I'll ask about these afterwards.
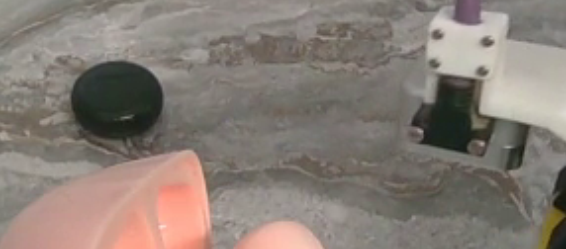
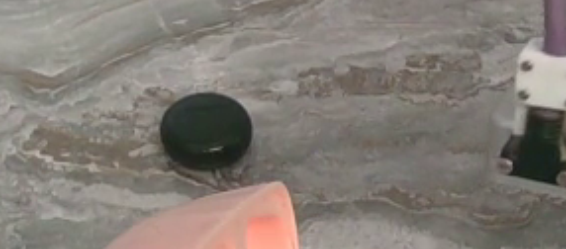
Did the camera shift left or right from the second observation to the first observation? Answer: right
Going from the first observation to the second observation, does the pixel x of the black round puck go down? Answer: no
